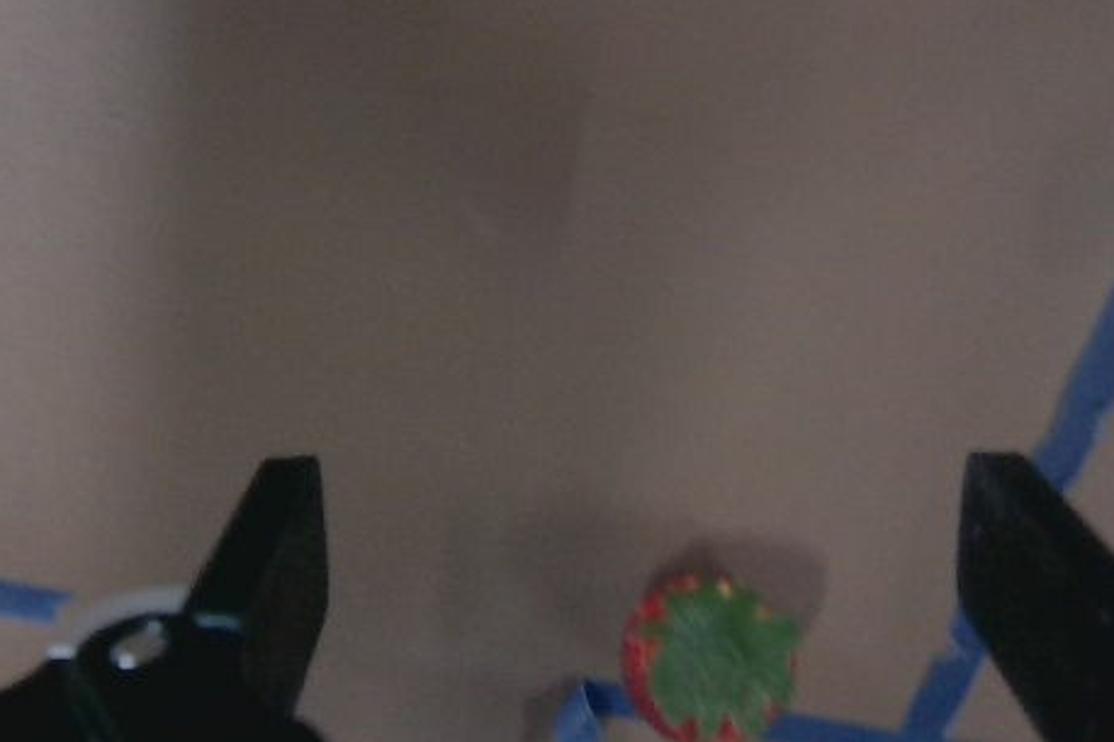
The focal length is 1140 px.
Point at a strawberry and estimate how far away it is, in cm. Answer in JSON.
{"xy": [709, 655], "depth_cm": 20.0}
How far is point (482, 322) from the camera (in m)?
0.198
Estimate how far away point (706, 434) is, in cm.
20.6
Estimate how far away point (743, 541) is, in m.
0.216
